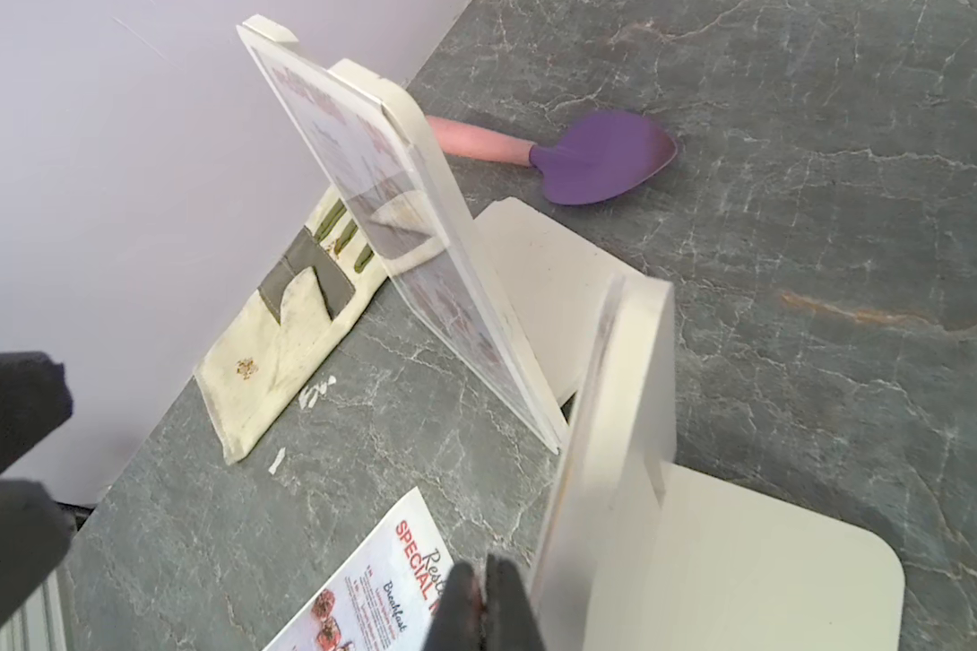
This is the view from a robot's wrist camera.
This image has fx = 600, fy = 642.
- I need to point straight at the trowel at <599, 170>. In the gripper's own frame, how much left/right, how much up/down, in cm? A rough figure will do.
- Right 8 cm, down 4 cm.
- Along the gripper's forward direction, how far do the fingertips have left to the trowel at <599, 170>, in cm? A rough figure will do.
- Roughly 32 cm.
